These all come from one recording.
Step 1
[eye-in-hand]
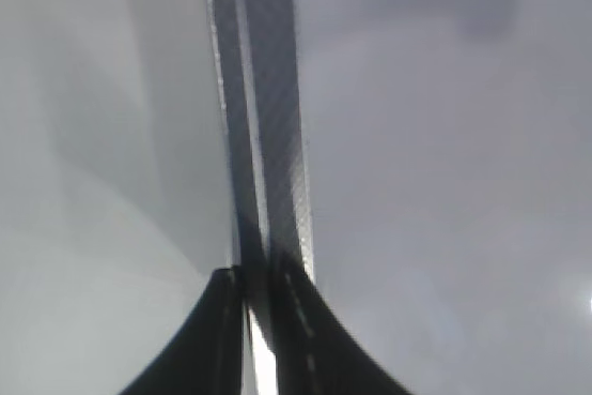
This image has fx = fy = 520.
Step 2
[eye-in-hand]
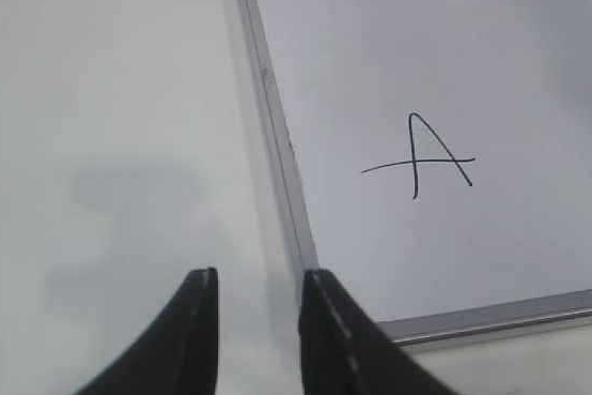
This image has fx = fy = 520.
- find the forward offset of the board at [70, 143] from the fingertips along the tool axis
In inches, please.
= 12.1
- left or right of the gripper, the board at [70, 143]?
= left
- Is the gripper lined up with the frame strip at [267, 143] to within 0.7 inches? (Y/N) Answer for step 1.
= N
